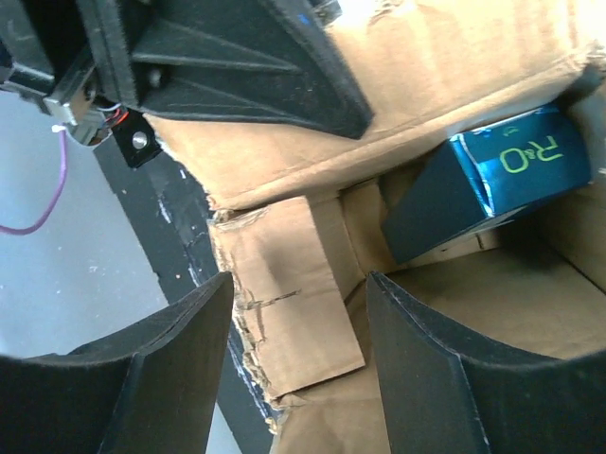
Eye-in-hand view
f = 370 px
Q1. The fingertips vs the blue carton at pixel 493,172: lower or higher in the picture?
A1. lower

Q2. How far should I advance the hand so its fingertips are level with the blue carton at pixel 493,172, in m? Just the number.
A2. 0.037

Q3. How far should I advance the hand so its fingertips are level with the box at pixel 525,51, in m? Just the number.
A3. 0.033

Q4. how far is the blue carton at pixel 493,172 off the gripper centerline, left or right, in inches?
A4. 3.2 right

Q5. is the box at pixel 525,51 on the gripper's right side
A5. yes

